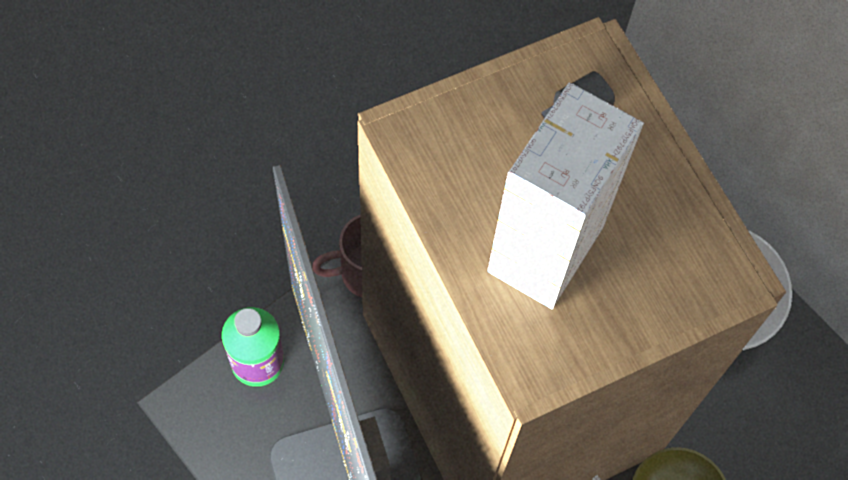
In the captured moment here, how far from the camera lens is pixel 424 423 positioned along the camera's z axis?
1.554 metres

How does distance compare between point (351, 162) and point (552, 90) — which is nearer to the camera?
point (552, 90)

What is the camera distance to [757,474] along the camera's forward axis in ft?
5.260

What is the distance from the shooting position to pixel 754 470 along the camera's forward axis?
160.5cm

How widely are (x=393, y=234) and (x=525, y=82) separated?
193mm

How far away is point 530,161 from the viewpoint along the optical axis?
97.3 centimetres

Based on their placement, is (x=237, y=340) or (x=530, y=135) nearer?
(x=530, y=135)

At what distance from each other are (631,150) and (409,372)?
0.564 meters

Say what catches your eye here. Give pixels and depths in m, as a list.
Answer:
- bottle (253,346): 1.525 m

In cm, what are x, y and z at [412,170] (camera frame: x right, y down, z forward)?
(-1.0, -6.3, 118.4)

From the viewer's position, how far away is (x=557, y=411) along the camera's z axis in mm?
1111

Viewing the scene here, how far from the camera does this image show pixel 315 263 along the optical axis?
5.320 ft

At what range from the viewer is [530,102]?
121.7 centimetres

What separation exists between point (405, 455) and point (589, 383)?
525 mm

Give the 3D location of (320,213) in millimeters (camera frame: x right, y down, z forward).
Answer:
(-214, -55, 2705)

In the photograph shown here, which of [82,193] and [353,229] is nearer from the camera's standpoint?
[353,229]

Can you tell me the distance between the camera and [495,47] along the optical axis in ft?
9.450

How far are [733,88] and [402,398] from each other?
0.592 meters
